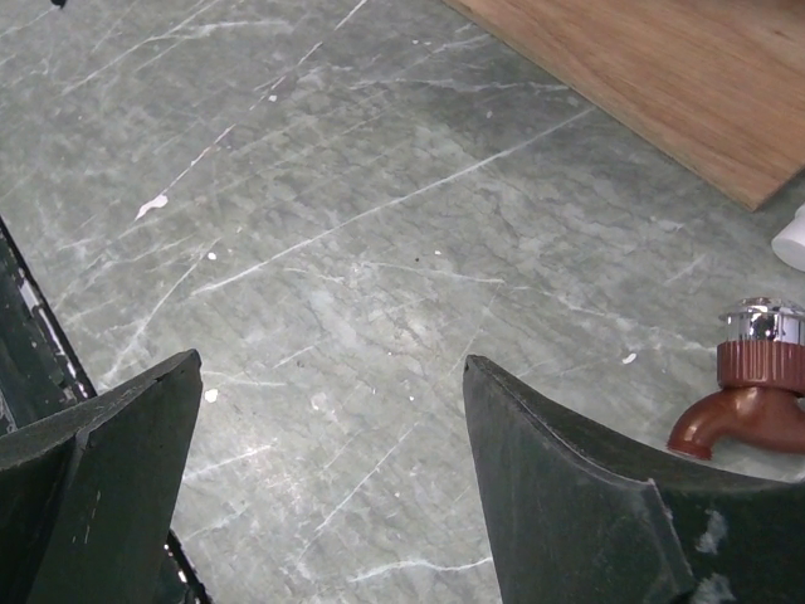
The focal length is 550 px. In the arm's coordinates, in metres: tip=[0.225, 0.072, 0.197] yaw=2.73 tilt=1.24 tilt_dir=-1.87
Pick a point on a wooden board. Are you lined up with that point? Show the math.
Wooden board: at (733, 78)
Going straight down, the gripper lands at: (443, 438)
Gap right in the picture ≈ 0.187 m
Gap up in the picture ≈ 0.199 m
Picture right, in the arm's axes = (cos(yaw), sin(yaw)) = (cos(2.73), sin(2.73)) = (-0.916, 0.400)
Picture up, in the arm's axes = (-sin(yaw), cos(yaw)) = (-0.400, -0.916)
Move = gap right · picture right + gap up · picture up = 0.187 · (-0.916, 0.400) + 0.199 · (-0.400, -0.916) = (-0.251, -0.107) m
Goal = tip + move = (0.225, 0.072) + (-0.251, -0.107) = (-0.026, -0.035) m
Distance to move = √((-0.251)² + (-0.107)²) = 0.273 m
Lined up (within 0.02 m)? 0.273 ≥ 0.02, so no
